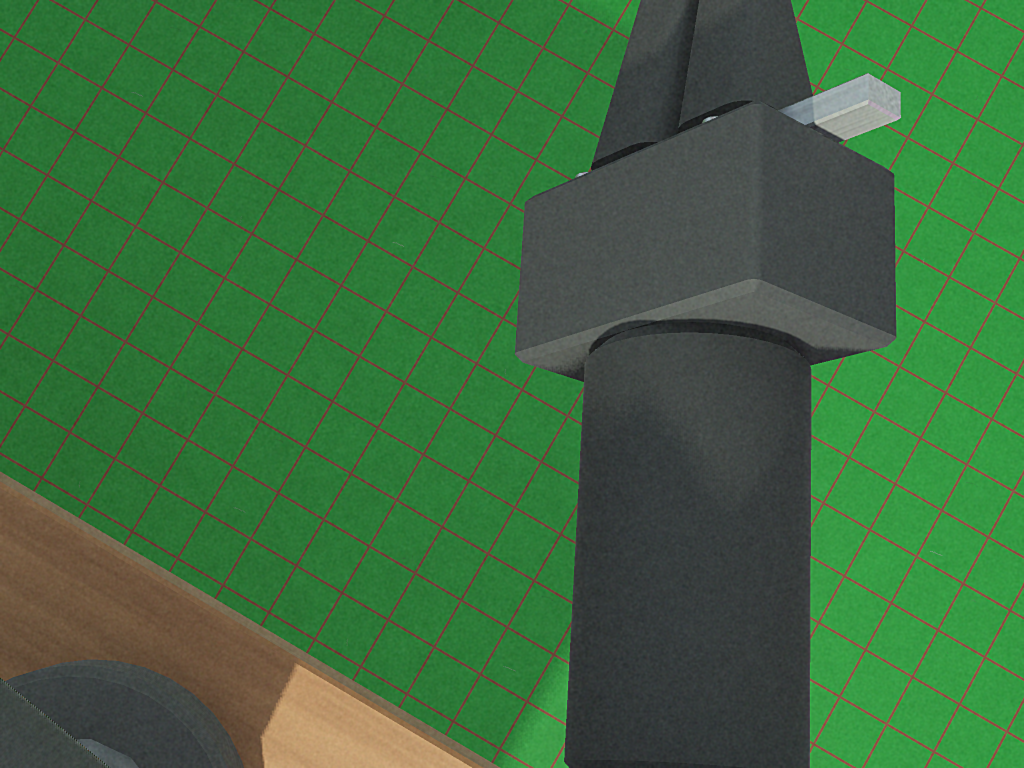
What is the distance between the camera and the point at (783, 355)? Spell it out.
twenty-six centimetres
How much distance separates the camera from the point at (918, 45)? Spell it out.
one hundred fifty-seven centimetres
How far does the point at (951, 145) lie from the point of view of this shot? Spell it out.
one hundred fifty-six centimetres
At what distance from the camera does the point at (567, 523) appear? Spell it out.
one hundred fifty-two centimetres
Depth estimate for the point at (778, 633), please. Spell it out.
twenty-four centimetres
Report the depth value at the point at (40, 699). Spell it out.
fifty-seven centimetres
Please verify whether the lens is less than 90 centimetres from the point at (926, 16).
no
